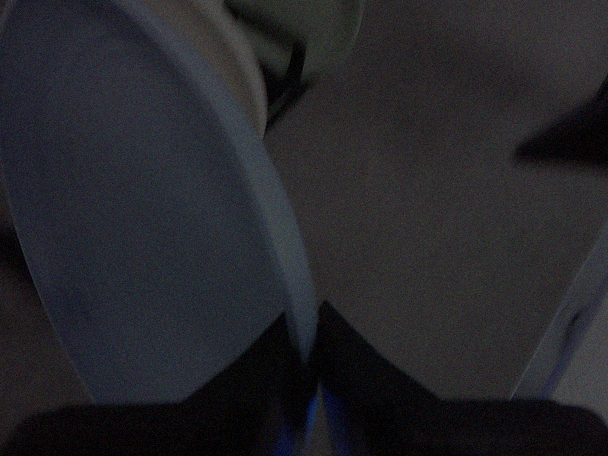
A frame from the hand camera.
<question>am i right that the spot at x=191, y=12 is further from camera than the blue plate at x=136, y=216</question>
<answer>Yes</answer>
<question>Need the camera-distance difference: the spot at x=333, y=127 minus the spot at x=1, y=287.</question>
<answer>0.085 meters</answer>
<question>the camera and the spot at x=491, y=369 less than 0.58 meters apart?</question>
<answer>Yes</answer>
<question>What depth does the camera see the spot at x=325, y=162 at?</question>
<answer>0.511 meters</answer>
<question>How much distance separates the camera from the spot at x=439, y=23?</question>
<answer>0.593 meters</answer>
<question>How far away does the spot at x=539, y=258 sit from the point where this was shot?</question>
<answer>0.484 meters</answer>
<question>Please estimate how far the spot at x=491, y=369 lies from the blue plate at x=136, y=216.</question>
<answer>0.391 meters</answer>
